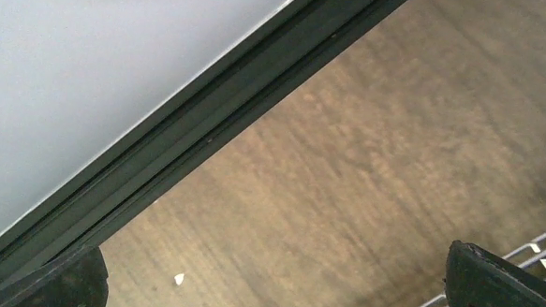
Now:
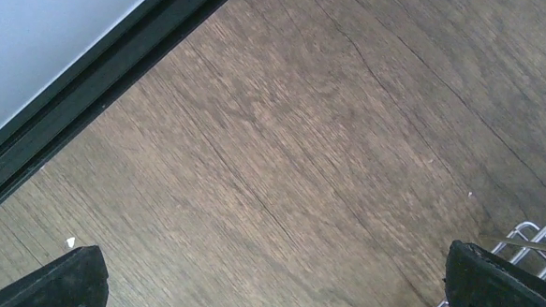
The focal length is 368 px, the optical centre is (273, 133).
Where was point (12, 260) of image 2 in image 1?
[122, 291]
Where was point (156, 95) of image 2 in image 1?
[273, 137]
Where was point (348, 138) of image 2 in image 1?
[469, 196]
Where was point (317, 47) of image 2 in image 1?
[440, 99]
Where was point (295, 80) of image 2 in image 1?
[416, 133]
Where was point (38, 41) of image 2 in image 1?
[158, 75]
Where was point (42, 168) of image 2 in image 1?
[155, 202]
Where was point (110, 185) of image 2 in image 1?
[221, 226]
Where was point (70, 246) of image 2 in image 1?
[178, 283]
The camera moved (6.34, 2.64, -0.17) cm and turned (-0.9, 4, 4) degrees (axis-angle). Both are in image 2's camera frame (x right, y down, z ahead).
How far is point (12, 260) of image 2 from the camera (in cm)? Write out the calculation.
Match in image 1: (122, 291)
Lens distortion: small
With the camera's turn undone = (122, 291) rotated by (0.9, -4, -4) degrees = (104, 300)
Parallax in x = 104 - 12 = 92 px
Pixels from centre = 104 - 273 = -169 px
Depth = (focal length × move right - pixels from centre × move ahead) / parallax = (368 × 6.34 - (-169) × (-0.17)) / 92 = (2333.12 - 28.73) / 92 = 2304.39 / 92 = 25.0 cm
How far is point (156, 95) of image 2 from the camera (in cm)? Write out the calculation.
Match in image 1: (273, 137)
Lens distortion: small
With the camera's turn undone = (273, 137) rotated by (0.9, -4, -4) degrees = (247, 132)
Parallax in x = 247 - 156 = 91 px
Pixels from centre = 247 - 273 = -26 px
Depth = (focal length × move right - pixels from centre × move ahead) / parallax = (368 × 6.34 - (-26) × (-0.17)) / 91 = (2333.12 - 4.42) / 91 = 2328.7 / 91 = 25.6 cm
